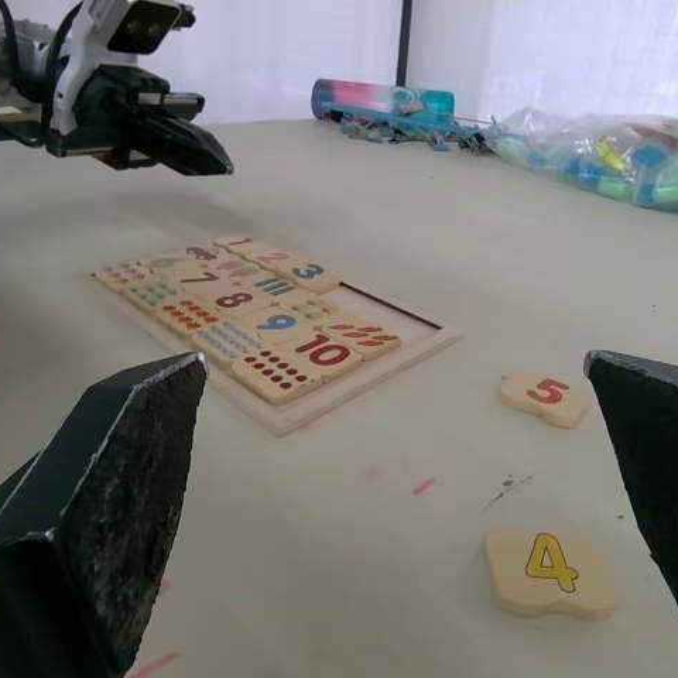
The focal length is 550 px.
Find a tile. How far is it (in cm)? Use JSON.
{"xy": [545, 572], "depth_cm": 16.4}
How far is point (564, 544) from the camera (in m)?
0.173
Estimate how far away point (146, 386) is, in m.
0.076
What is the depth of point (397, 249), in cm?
40.5
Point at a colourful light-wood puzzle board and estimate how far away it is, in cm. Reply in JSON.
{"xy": [294, 339], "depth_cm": 27.5}
